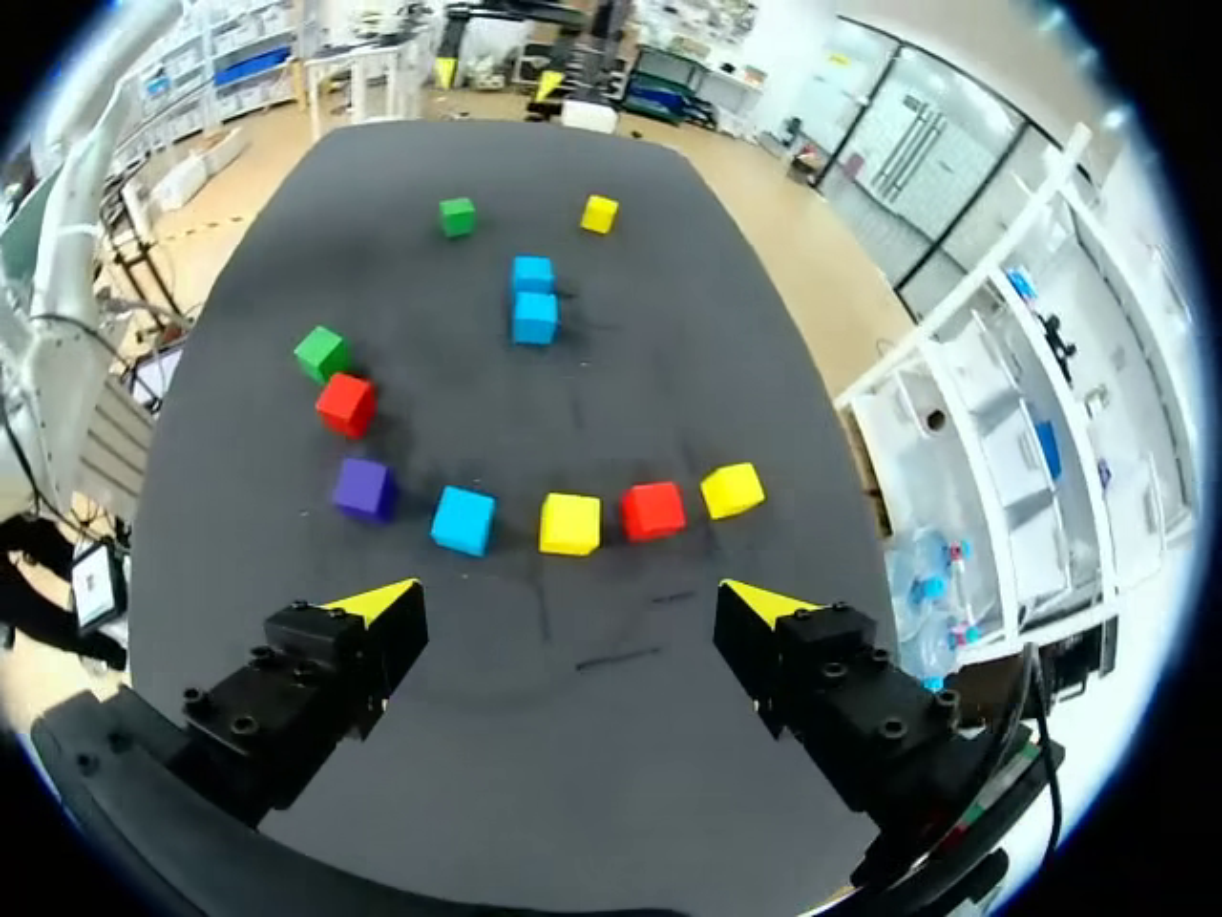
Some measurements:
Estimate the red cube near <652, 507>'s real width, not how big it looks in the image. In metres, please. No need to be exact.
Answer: 0.04
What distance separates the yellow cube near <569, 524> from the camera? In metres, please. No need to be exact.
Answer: 0.23
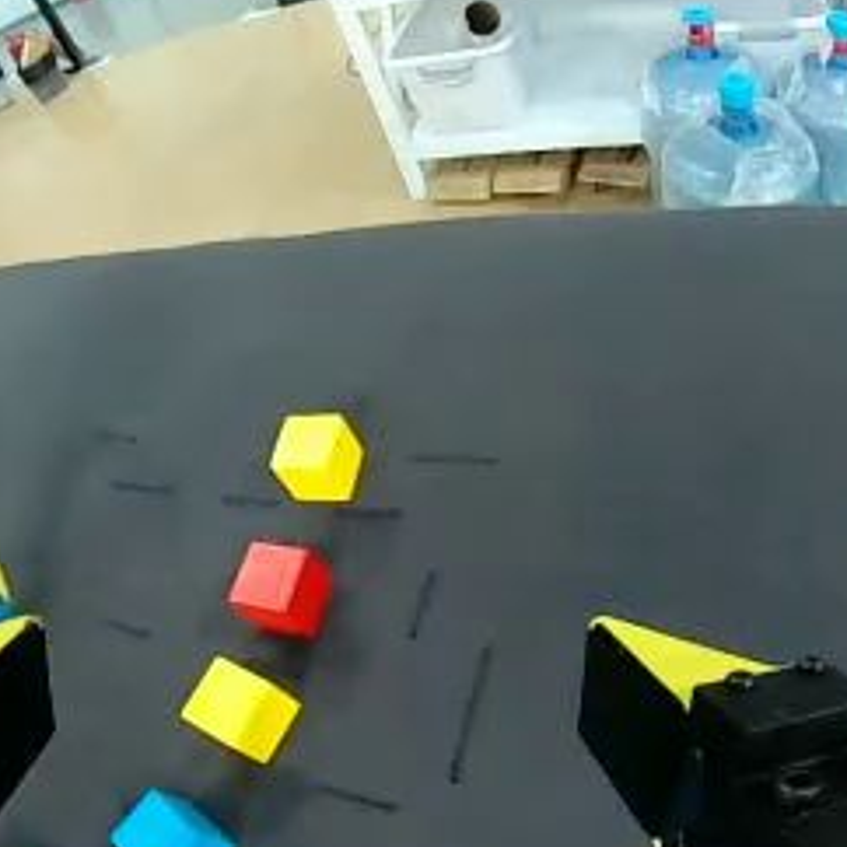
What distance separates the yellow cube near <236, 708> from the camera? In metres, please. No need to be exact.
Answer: 0.27
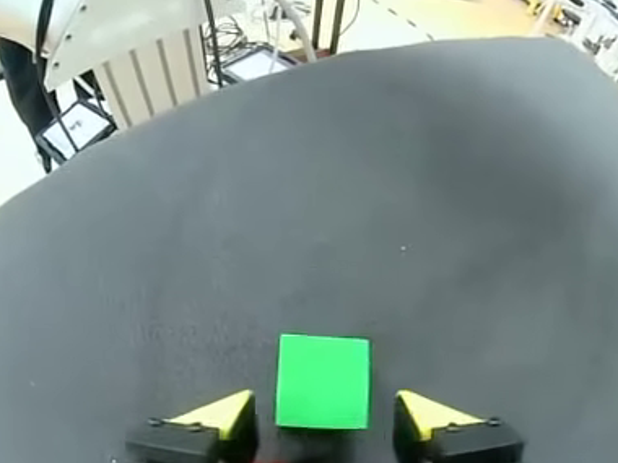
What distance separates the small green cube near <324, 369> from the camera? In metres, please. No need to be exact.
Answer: 0.11
